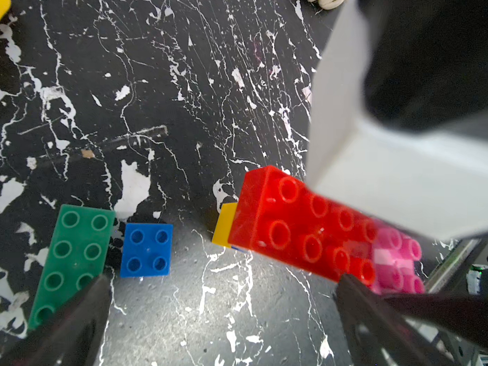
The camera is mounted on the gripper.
forward distance from the gripper tips along the approach axis to the loose blue brick at (147, 251): 0.050 m
tool tip to the loose green brick at (71, 254) along axis: 0.037 m
hand lateral shift for the pink brick at (399, 261): right: 0.079 m
